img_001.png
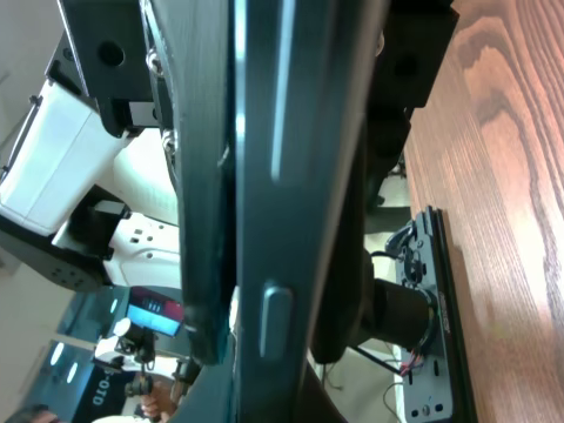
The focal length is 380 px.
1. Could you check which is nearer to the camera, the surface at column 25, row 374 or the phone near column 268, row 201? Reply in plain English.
The closer one is the phone near column 268, row 201.
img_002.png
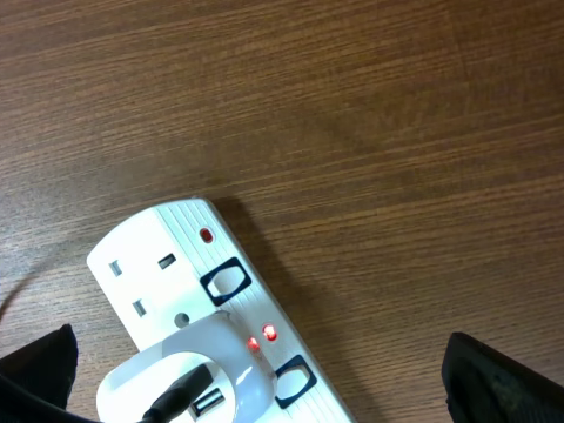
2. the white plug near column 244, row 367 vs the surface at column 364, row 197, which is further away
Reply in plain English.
The farther one is the surface at column 364, row 197.
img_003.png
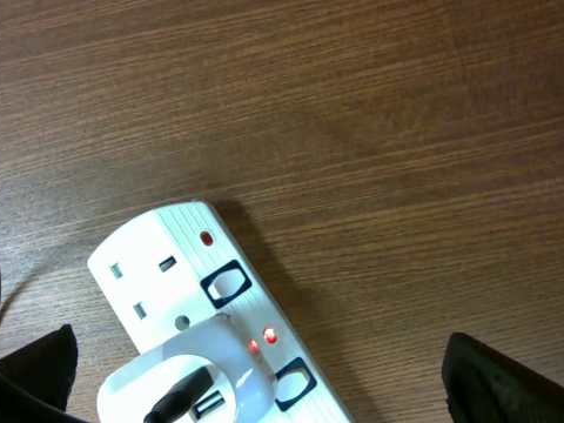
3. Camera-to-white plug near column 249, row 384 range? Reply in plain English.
Approximately 0.141m.
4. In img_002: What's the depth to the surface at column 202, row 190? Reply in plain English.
It's 0.202m away.
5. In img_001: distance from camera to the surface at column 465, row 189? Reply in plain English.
Roughly 0.457m from the viewpoint.
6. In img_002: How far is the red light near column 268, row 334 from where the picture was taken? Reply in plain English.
The red light near column 268, row 334 sits about 0.176m away.
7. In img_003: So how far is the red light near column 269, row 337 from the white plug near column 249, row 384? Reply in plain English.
Just about 0.036m.
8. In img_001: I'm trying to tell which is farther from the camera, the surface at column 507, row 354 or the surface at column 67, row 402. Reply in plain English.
I think the surface at column 67, row 402.
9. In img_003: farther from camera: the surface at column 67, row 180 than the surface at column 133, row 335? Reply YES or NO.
YES
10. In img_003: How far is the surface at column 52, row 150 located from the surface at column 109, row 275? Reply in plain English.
Straight line: 0.088m.
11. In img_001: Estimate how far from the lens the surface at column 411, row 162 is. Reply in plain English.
0.601m.
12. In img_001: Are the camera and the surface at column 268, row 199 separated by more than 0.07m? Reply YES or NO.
NO
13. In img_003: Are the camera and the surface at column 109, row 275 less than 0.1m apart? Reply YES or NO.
NO
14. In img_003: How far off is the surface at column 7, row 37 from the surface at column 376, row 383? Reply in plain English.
approx 0.284m
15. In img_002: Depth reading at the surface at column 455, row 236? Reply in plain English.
It's roughly 0.193m from the lens.
